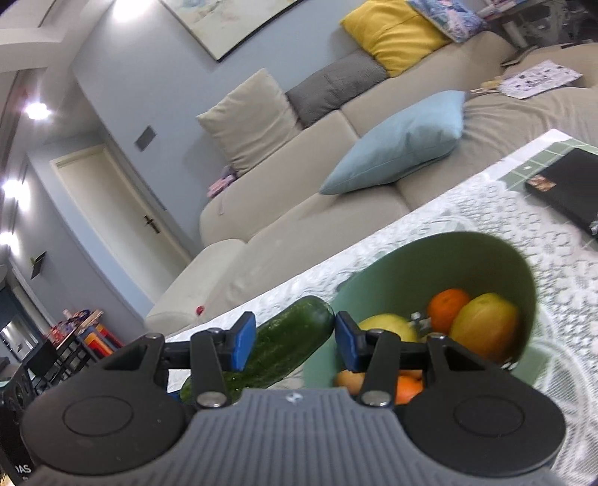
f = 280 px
Operator: The spot at pixel 404,40 and the spot at pixel 209,160: distance?
Options: 124 centimetres | 716 centimetres | 222 centimetres | 399 centimetres
Robot: 124 centimetres
Operator: I'd like to know the distance between the spot at pixel 380,345 and the spot at pixel 265,116.
Options: 139 centimetres | 71 centimetres
Robot: 139 centimetres
Operator: Say how far the spot at pixel 83,304 is from the spot at pixel 349,54.
Options: 320 centimetres | 154 centimetres
Robot: 320 centimetres
Operator: Check: the spot at pixel 404,40 nearer than 50 centimetres to camera?
Options: Yes | No
Robot: No
